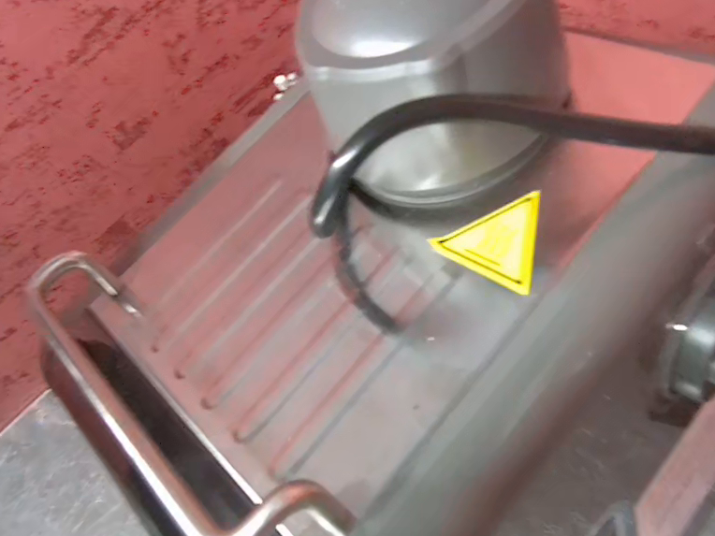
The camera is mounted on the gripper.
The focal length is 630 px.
Given pixel (401, 498) and pixel (149, 320), return the one farther from the camera. Reply in plain English. Farther: pixel (149, 320)
How far off is pixel (435, 147) from whoever took this picture in millimetres? Reply in plain English. 169mm from the camera.
What's the camera depth reading for pixel (456, 60) in millimetres? Reply in plain English. Depth: 156mm.
Distance of pixel (699, 224) relative to pixel (456, 60) in millimetres? Reply in plain English. About 74mm.
